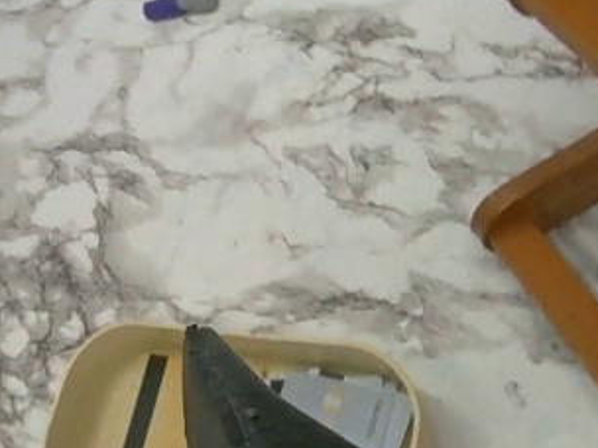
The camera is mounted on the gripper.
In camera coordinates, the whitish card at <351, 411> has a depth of 16.0 inches.
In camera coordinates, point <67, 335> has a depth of 20.0 inches.
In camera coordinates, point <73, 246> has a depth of 21.3 inches.
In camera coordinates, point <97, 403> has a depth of 17.9 inches.
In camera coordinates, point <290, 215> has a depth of 19.3 inches.
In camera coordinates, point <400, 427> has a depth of 15.6 inches.
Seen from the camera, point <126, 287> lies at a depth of 20.0 inches.
